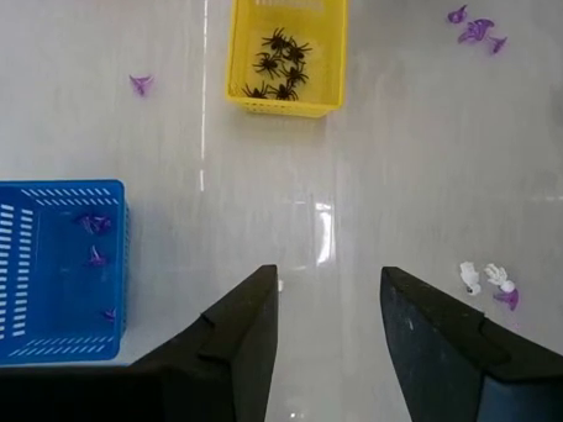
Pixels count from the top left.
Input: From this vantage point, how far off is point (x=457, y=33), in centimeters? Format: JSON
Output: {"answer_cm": 46.0}
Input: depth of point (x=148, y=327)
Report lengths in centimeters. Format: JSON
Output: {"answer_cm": 39.1}
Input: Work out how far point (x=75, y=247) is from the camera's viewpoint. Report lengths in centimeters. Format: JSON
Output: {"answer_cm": 39.5}
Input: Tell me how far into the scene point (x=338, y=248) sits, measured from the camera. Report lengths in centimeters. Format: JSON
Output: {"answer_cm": 41.2}
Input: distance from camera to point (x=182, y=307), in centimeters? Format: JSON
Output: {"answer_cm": 39.5}
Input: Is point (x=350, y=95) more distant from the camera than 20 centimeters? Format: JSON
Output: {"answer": true}
